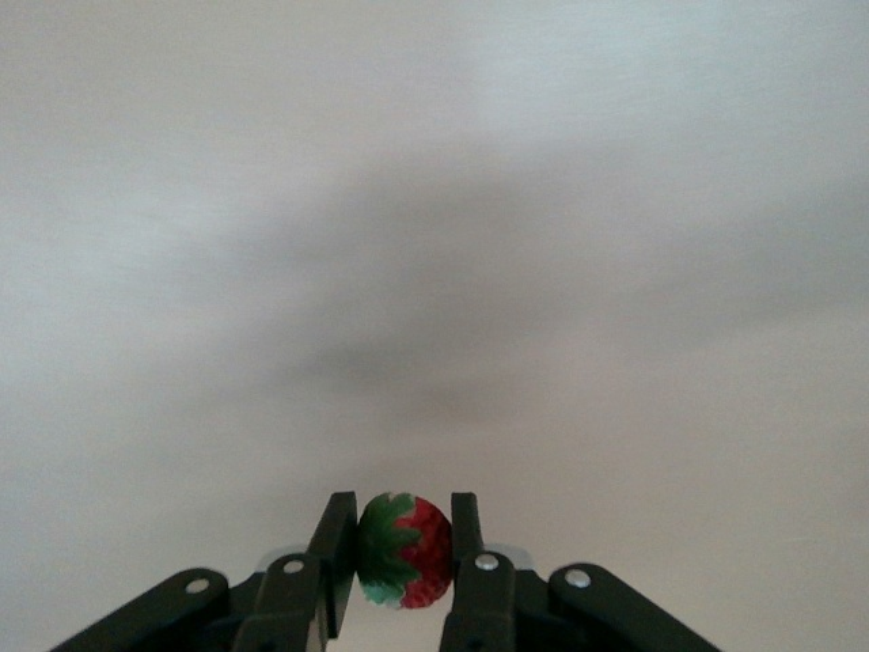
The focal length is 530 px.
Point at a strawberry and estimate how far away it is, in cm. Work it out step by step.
Pixel: (405, 535)
Edges: (404, 493), (404, 607)
Size in pixels = 607 - 493 = 114 px
Real size ≈ 2.9 cm
Distance = focal length * real size / size in pixels = 530 * 2.9 / 114 = 13.5 cm
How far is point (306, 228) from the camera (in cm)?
27.5
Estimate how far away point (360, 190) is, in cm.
26.3
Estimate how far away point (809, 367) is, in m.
0.262
